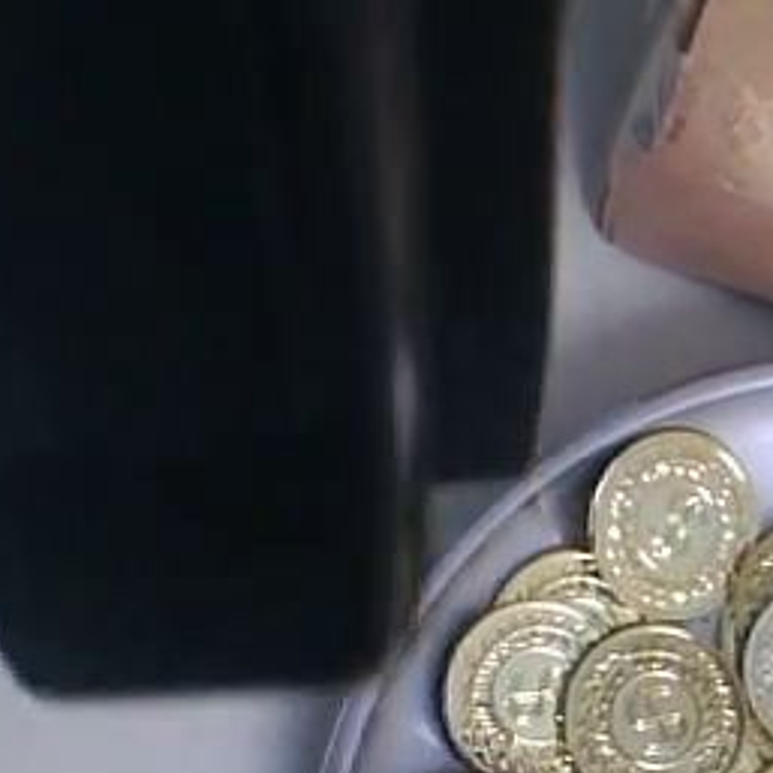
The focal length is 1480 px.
If a printed copy of the photo were rotated by 180 degrees twice, where would the gold coin at (672,506) be, right or left? Answer: Right.
If something struck the gold coin at (672,506) on its left as seen in the photo, would the gold coin at (672,506) move toward the middle or the edge of the frame? Answer: The edge.
